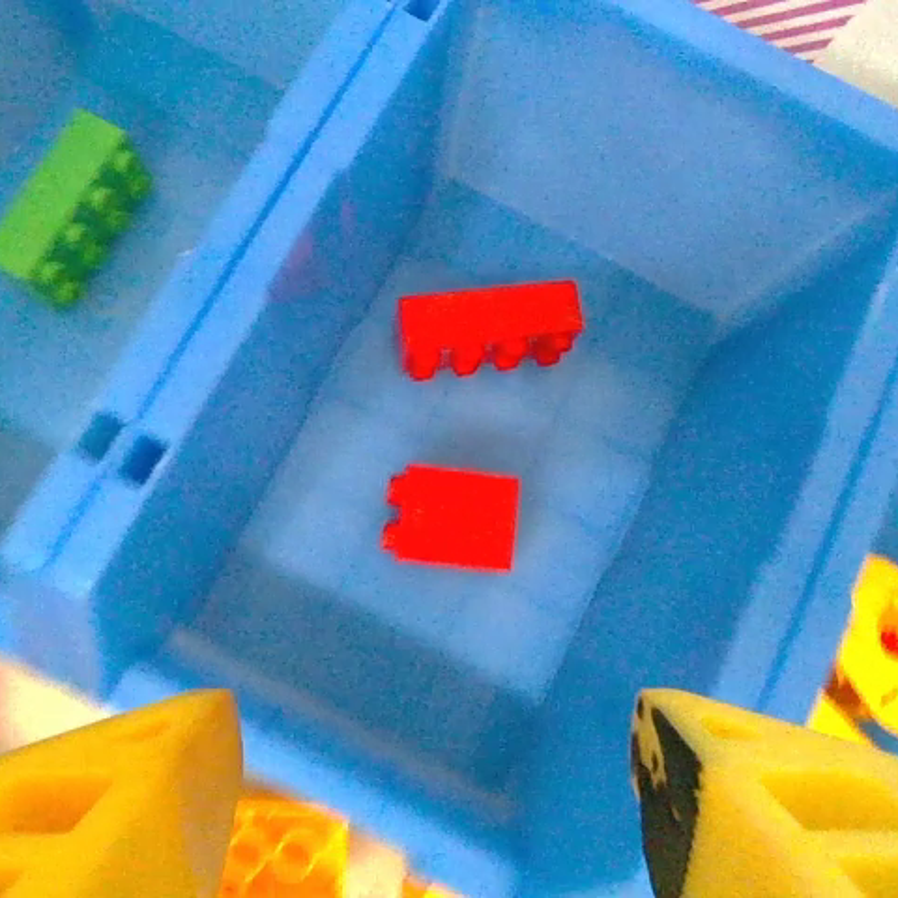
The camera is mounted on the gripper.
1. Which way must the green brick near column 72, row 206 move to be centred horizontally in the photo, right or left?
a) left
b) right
b) right
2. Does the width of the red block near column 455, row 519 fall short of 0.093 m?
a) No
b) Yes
b) Yes
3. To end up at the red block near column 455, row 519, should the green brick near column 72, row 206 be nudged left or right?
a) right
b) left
a) right
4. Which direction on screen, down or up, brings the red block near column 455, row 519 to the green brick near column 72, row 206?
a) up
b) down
a) up
